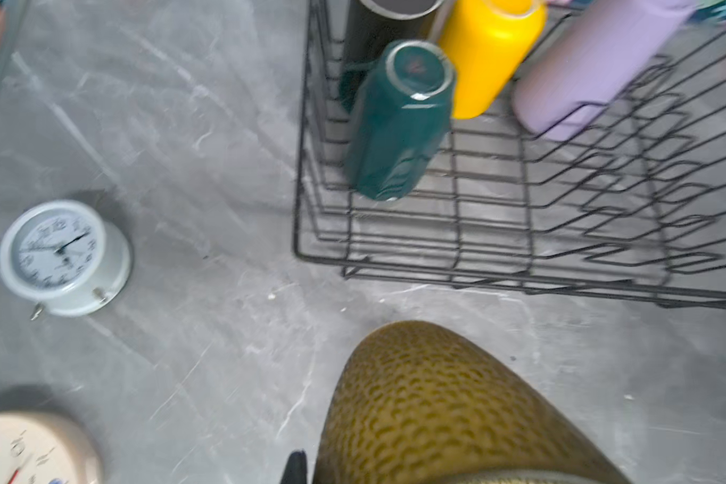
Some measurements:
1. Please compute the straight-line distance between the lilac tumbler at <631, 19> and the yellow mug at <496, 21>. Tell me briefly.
Straight line: 10.0 cm.
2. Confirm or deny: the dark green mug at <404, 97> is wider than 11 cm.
No.
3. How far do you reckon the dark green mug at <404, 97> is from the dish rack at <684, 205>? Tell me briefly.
Roughly 40.2 cm.
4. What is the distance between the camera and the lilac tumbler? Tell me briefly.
The lilac tumbler sits about 28.0 cm away.
